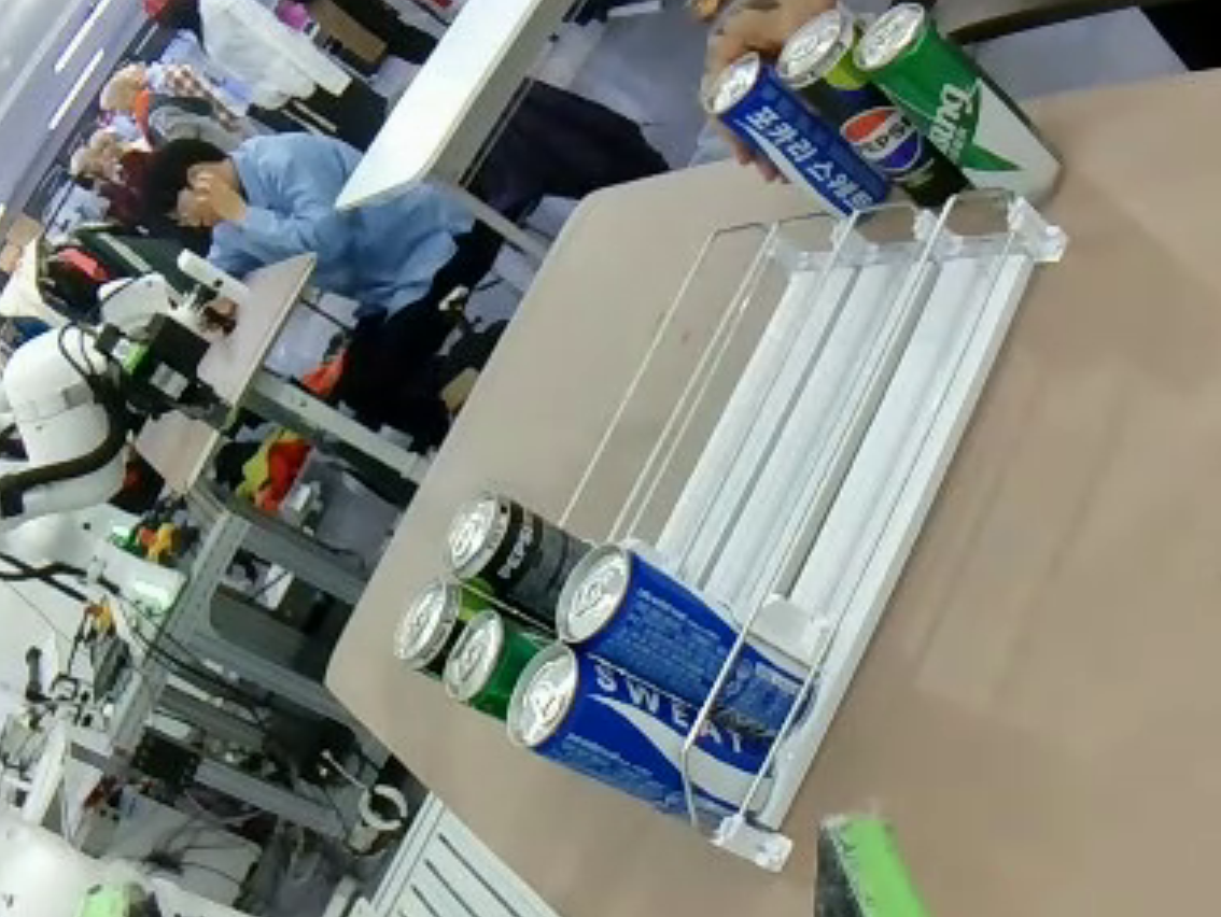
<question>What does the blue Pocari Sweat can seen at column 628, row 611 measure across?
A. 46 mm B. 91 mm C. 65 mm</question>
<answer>A</answer>
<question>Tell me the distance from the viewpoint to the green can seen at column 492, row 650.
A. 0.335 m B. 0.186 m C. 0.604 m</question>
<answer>C</answer>
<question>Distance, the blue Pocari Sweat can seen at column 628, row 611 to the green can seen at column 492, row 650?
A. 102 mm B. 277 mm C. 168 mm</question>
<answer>A</answer>
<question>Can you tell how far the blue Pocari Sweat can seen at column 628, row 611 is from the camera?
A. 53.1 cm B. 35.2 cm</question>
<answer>A</answer>
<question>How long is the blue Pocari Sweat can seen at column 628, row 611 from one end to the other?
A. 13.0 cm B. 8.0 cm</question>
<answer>A</answer>
